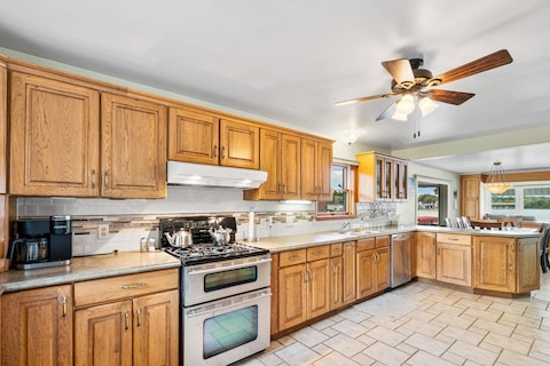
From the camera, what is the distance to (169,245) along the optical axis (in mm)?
2501

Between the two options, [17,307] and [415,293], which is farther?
[415,293]

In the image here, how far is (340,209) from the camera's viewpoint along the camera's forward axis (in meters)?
4.53

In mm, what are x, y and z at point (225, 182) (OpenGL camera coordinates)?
(-469, -4, -2605)

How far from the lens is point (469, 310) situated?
3372 mm

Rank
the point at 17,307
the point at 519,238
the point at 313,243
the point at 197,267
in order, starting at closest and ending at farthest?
the point at 17,307
the point at 197,267
the point at 313,243
the point at 519,238

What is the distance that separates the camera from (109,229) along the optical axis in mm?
2272

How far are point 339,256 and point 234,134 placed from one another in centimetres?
182

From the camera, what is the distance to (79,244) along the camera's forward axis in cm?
212

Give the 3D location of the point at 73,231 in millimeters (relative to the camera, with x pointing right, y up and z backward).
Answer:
(-1554, -382, -2104)

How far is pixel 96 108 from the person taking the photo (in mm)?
1996

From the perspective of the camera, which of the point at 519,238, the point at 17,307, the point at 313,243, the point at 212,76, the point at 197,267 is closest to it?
the point at 17,307

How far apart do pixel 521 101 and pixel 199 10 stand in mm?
3258

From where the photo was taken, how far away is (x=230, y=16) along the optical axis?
5.55ft

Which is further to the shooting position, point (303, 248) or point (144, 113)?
point (303, 248)

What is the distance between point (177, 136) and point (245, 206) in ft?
3.84

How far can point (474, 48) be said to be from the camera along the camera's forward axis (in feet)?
6.59

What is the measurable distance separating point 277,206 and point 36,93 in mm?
2523

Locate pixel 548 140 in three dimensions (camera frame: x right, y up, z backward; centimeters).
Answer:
(361, 55, -386)

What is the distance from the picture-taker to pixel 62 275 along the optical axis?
5.18 ft

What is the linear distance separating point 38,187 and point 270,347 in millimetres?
2209

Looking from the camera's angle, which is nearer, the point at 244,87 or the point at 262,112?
the point at 244,87

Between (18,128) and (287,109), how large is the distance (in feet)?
7.81
